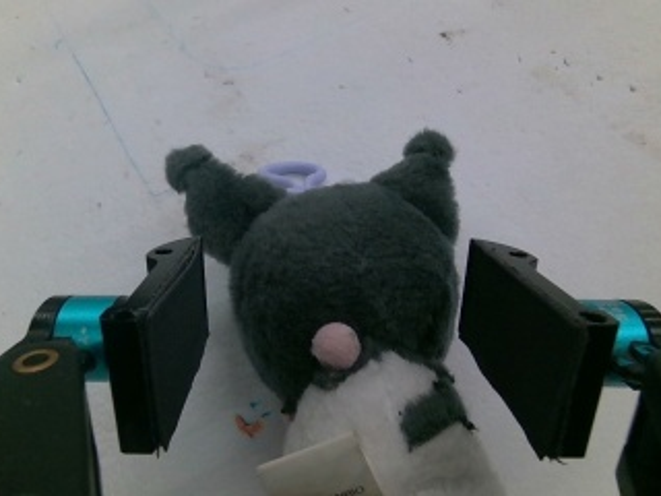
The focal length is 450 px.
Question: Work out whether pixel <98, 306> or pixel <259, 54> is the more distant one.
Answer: pixel <259, 54>

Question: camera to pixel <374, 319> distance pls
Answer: approx. 100 mm

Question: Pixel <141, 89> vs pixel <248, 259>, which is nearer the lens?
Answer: pixel <248, 259>

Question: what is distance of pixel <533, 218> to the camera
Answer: approx. 173 mm

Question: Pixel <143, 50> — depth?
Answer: approx. 235 mm

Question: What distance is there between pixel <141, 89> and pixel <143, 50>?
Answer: approx. 34 mm

